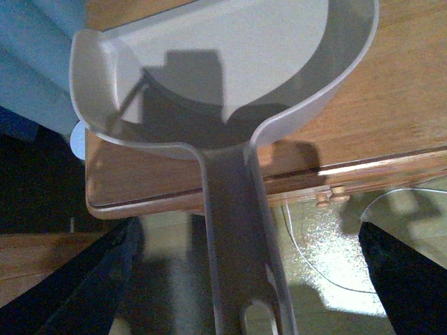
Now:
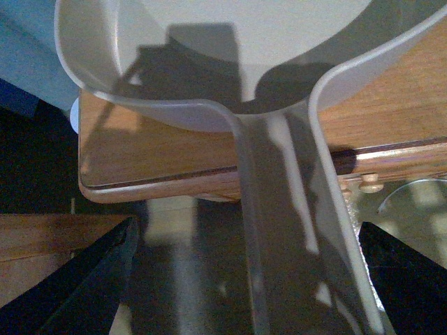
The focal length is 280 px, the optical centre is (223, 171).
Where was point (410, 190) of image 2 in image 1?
[388, 199]
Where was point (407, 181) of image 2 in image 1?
[385, 191]
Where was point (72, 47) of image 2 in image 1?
[82, 98]
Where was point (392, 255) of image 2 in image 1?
on the gripper
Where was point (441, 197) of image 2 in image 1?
[415, 205]
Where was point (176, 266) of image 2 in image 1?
[172, 280]
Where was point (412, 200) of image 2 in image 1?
[390, 209]
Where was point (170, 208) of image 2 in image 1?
[166, 224]
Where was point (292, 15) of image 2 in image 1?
[253, 65]
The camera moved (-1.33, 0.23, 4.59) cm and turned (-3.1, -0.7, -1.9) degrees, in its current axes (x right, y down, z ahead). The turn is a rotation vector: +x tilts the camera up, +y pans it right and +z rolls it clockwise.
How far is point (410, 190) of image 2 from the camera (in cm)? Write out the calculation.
In image 1: (388, 199)
Lens distortion: small
Without the rotation = (388, 199) rotated by (3.1, 0.7, 1.9) degrees = (391, 189)
Shift in x = 391 − 410 = -19 px
Pixels from centre = 391 − 223 = 168 px
Depth = (focal length × move right − pixels from centre × move ahead) ÷ shift = (280 × (-1.33) − 168 × 4.59) ÷ (-19) = (-372.4 − 771.12) ÷ (-19) = -1143.52 ÷ (-19) = 60.2 cm
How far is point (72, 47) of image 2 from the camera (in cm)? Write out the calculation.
In image 1: (82, 98)
Lens distortion: small
Without the rotation = (82, 98) rotated by (3.1, 0.7, 1.9) degrees = (87, 77)
Shift in y = 77 − 47 = 30 px
Pixels from centre = 77 − 171 = -94 px
Depth = (focal length × move down − pixels from centre × move ahead) ÷ shift = (280 × 0.23 − (-94) × 4.59) ÷ 30 = (64.4 − (-431.46)) ÷ 30 = 495.86 ÷ 30 = 16.5 cm
